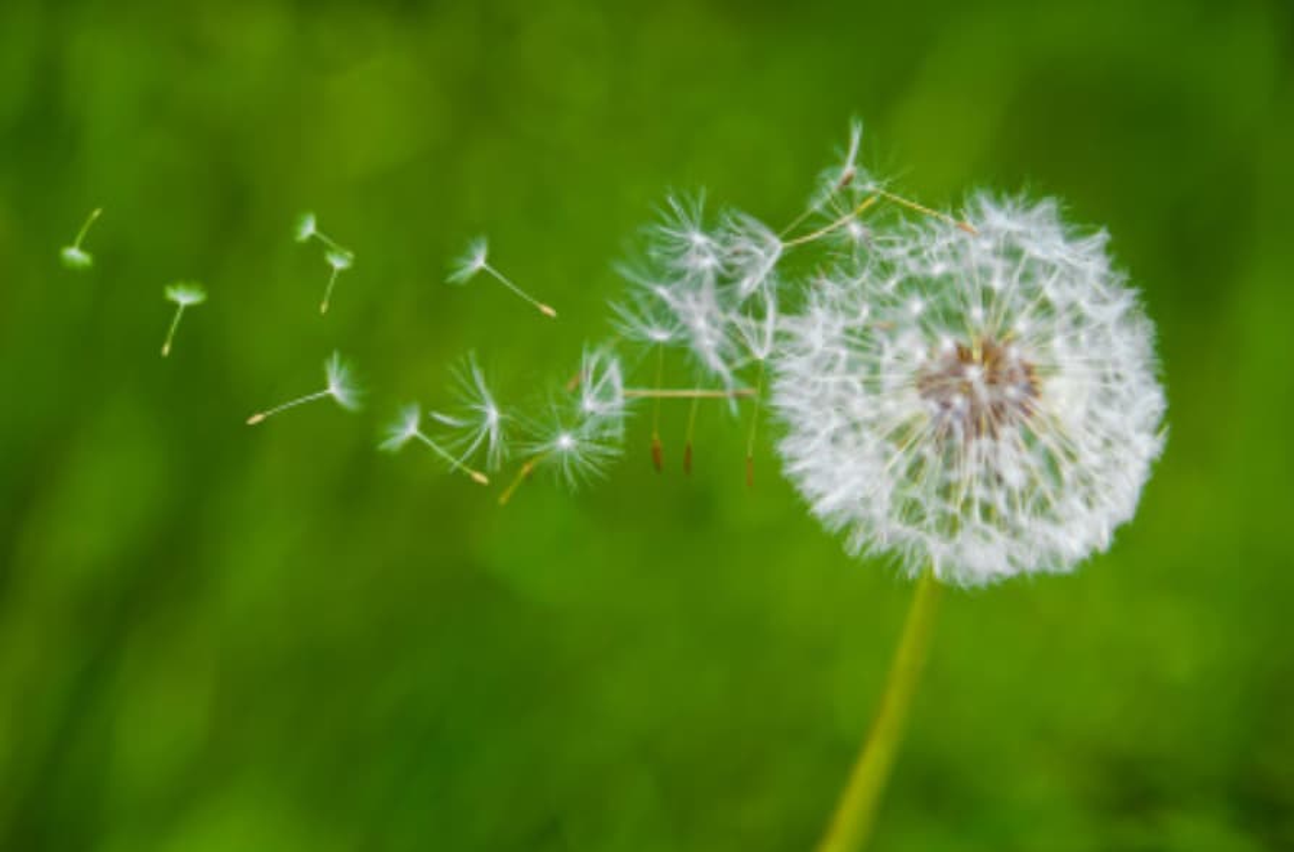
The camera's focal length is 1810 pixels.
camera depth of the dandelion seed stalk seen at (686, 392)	204 mm
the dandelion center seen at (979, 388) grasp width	14 mm
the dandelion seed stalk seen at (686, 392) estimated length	15 mm
